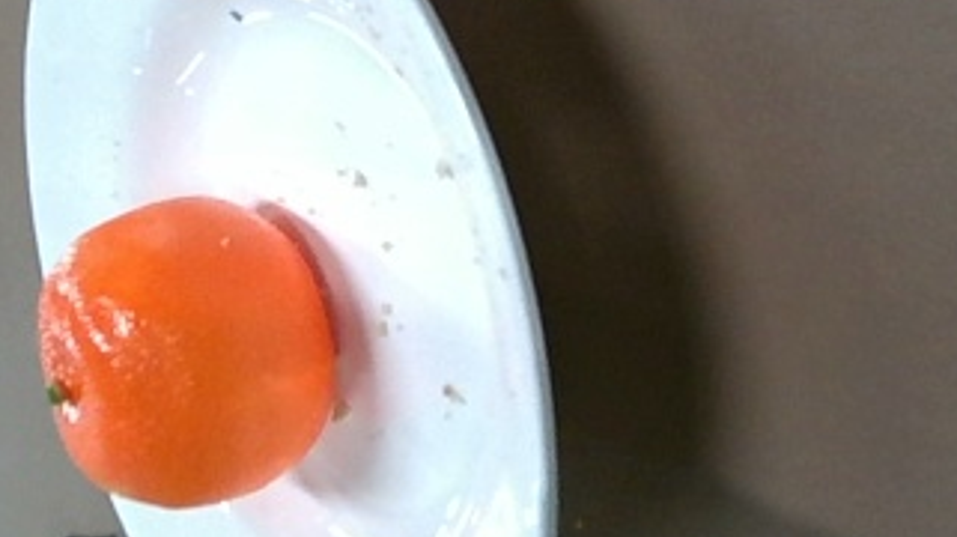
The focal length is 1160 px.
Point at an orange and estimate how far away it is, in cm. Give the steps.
Pixel: (189, 353)
Edges: (154, 205), (222, 499)
Size in pixels = sqrt((222 - 154)^2 + (499 - 205)^2) = 302 px
Actual size ≈ 6.8 cm
Distance from the camera = focal length * actual size / size in pixels = 1160 * 6.8 / 302 = 26.1 cm
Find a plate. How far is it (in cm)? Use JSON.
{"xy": [234, 40], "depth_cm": 28.0}
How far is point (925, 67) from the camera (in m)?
0.160
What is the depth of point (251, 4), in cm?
26.8
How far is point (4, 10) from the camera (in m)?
0.433
